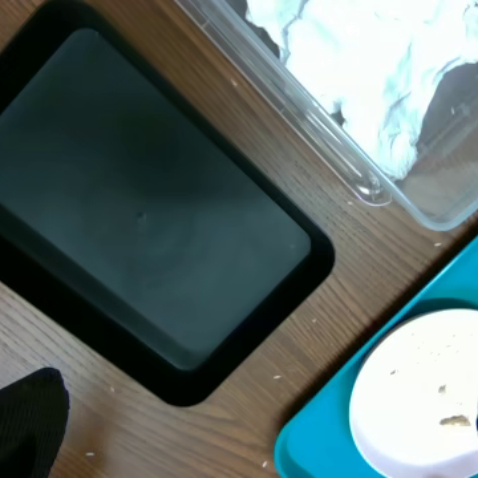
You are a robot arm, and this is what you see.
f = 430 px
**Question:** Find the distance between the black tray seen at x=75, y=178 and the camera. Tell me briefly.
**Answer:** 33.3 centimetres or so.

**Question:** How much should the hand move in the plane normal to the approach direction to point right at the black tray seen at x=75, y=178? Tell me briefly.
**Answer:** Move 15.6 centimetres left and 3.1 centimetres down.

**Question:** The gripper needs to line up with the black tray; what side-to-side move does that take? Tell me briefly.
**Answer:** It comes to 15.6 centimetres left.

